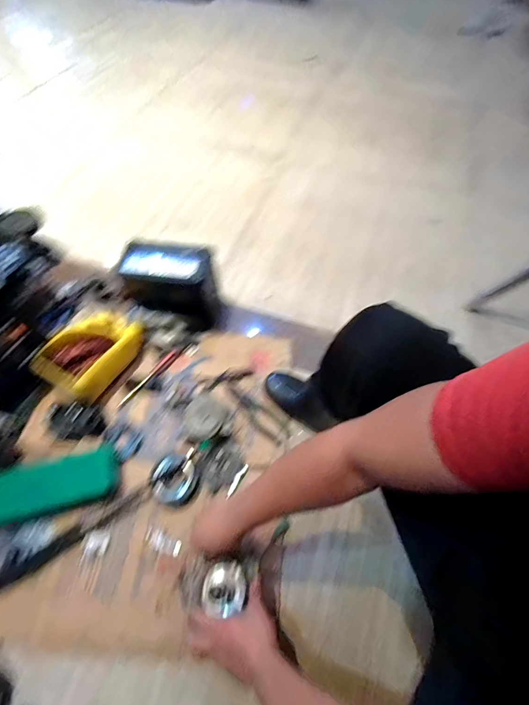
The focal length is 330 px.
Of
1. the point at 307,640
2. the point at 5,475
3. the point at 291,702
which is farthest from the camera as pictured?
the point at 5,475

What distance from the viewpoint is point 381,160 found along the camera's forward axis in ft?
4.91

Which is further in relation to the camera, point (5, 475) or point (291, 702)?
point (5, 475)

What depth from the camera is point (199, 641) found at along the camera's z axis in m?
0.52

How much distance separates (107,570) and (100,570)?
0.01 meters

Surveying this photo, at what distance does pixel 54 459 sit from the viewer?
0.77m

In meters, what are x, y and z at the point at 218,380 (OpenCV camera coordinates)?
(-0.120, 0.071, 0.873)

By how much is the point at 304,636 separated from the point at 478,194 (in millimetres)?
1719

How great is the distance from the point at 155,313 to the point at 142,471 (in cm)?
41.0

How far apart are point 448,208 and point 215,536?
1672 millimetres

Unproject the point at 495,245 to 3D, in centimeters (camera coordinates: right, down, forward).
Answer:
(107.0, -49.6, 149.0)

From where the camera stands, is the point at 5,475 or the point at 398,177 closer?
the point at 5,475

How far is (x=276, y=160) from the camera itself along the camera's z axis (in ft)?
5.49

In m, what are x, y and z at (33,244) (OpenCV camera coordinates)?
(-0.791, -0.372, 1.136)

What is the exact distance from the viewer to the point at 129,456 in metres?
0.79

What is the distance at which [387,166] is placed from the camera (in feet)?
4.89

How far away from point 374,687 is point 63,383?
2.815ft

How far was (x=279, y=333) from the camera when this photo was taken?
1.01 metres

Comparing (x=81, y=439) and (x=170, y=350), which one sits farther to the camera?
(x=170, y=350)

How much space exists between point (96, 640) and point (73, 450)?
1.201 feet

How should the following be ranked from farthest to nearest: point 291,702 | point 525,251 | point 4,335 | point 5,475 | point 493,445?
point 525,251 → point 4,335 → point 5,475 → point 291,702 → point 493,445

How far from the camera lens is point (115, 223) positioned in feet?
7.72

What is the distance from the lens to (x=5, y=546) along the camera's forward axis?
695mm
